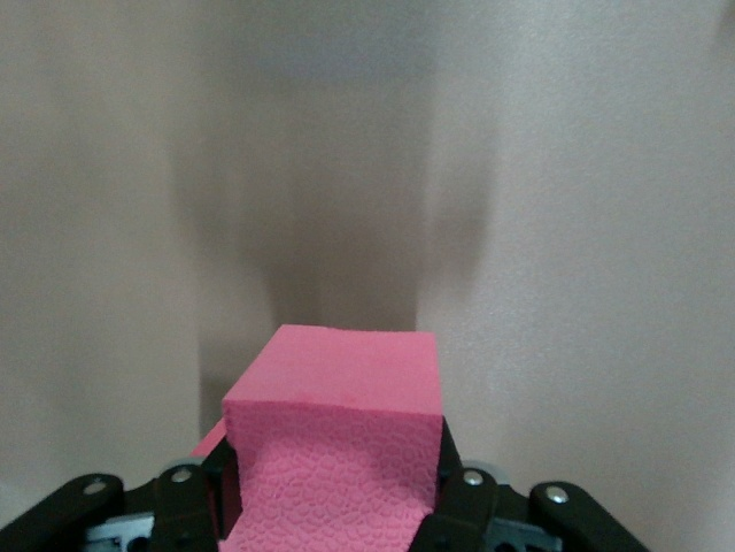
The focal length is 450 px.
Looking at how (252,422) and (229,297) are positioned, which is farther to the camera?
(229,297)

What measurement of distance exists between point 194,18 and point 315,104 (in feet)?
0.220

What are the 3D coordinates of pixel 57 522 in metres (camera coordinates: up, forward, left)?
(-0.051, 0.093, 0.066)

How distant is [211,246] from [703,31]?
0.230m

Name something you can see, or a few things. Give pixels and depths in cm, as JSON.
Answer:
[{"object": "red block", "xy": [335, 442], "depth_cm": 12.0}]

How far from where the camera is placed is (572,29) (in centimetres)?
17.9

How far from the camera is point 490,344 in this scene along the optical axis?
0.213m

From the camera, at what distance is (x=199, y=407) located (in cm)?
24.4

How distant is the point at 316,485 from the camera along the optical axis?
0.124 meters

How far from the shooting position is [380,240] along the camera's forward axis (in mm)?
210

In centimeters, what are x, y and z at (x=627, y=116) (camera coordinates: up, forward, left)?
(6.8, 18.3, -10.7)

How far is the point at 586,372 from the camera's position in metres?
0.209

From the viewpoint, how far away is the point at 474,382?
21.8 centimetres

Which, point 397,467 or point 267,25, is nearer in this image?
point 397,467

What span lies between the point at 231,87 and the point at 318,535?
0.186m

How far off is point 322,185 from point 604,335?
14.8cm

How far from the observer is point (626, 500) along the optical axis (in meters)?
0.221

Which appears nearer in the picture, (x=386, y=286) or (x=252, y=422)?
(x=252, y=422)
